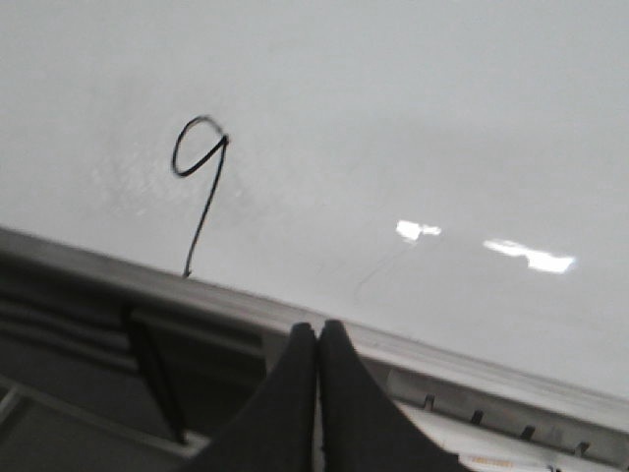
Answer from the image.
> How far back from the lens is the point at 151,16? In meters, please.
Approximately 0.341 m.
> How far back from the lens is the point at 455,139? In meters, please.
Approximately 0.288 m.
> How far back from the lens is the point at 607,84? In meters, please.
Approximately 0.263 m.
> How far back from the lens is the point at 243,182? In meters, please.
Approximately 0.330 m.
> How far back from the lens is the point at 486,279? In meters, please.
Approximately 0.287 m.
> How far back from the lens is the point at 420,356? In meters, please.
Approximately 0.300 m.
